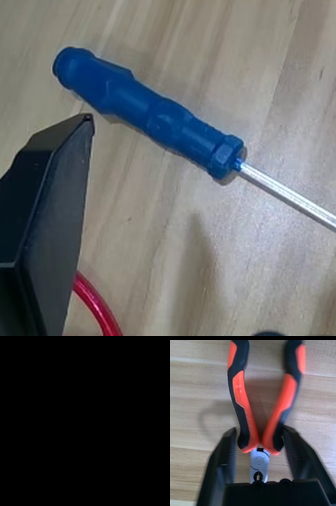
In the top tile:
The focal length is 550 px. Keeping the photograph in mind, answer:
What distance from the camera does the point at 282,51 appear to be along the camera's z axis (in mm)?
228

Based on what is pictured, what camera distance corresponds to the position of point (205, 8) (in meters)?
0.239

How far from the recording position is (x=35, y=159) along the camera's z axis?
106mm

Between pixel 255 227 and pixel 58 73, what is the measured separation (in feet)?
0.337

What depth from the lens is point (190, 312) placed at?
218 millimetres

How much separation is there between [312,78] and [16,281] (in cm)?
17.0

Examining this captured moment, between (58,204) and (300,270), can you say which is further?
(300,270)

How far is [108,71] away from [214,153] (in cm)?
5.5

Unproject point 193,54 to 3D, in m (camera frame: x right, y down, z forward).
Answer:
(0.011, -0.050, 0.236)

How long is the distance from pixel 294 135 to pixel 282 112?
11 mm

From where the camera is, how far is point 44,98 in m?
0.246

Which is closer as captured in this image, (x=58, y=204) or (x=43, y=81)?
(x=58, y=204)

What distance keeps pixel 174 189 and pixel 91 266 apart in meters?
0.045

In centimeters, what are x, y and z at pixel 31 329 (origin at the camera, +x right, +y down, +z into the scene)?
(-2.2, 2.6, 9.3)

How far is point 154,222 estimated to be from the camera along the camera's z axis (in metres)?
0.227

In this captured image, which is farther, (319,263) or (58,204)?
(319,263)

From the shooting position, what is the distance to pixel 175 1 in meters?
0.243

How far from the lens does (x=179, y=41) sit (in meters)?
0.238

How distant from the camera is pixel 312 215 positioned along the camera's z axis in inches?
8.42

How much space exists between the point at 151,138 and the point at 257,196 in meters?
0.049

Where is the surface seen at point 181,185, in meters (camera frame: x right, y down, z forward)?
(0.006, 0.007, 0.227)
